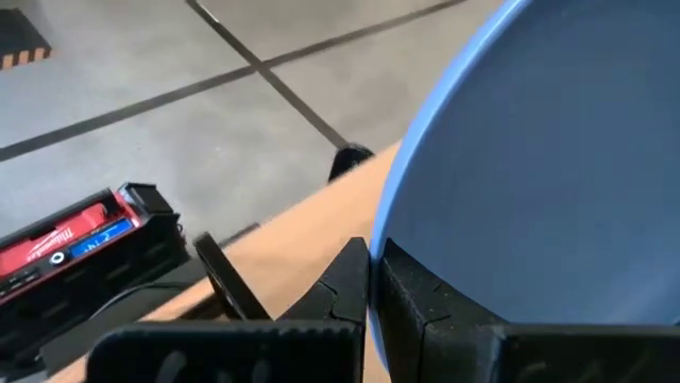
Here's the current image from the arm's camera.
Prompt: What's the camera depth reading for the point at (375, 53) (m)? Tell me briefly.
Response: Roughly 2.36m.

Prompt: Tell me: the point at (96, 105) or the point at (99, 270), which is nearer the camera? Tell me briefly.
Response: That's the point at (99, 270).

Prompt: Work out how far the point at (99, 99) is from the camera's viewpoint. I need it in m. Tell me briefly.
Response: Approximately 1.65m.

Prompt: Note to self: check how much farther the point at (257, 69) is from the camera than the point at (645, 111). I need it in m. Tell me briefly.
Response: About 1.90m further away.

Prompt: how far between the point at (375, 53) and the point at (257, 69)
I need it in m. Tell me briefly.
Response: I get 0.84m.

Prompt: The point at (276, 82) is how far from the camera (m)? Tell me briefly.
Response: About 1.97m from the camera.

